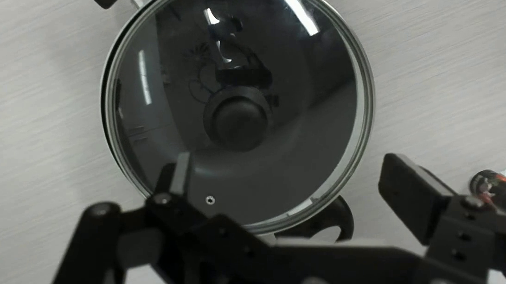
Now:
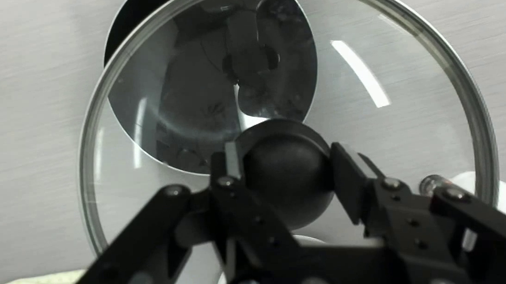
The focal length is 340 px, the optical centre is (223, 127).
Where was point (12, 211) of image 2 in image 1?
[20, 278]
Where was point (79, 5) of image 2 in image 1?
[57, 42]
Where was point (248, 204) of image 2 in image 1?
on the gripper
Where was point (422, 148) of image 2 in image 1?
[463, 145]
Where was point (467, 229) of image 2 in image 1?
on the gripper
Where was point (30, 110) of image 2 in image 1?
[20, 168]
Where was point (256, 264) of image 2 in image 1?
on the gripper
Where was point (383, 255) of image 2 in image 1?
on the gripper
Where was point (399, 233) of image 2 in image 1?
on the gripper
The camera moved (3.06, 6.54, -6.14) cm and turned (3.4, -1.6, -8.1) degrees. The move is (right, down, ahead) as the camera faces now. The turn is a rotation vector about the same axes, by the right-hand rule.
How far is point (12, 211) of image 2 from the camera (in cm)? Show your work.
In image 1: (20, 278)
Lens distortion: small
Corrected for the turn = (20, 278) rotated by (-3.4, 1.6, 8.1) degrees = (7, 270)
Disparity in y = 270 − 211 = 59 px
Pixels from centre = 270 − 127 = 143 px
Depth = (focal length × move down − pixels from centre × move ahead) / disparity = (340 × 6.54 − 143 × (-6.14)) / 59 = (2223.6 − (-878.02)) / 59 = 3101.62 / 59 = 52.6 cm
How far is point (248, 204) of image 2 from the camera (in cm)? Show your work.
In image 1: it moves with the camera, so can't triangulate
Depth ≈ 10.8 cm
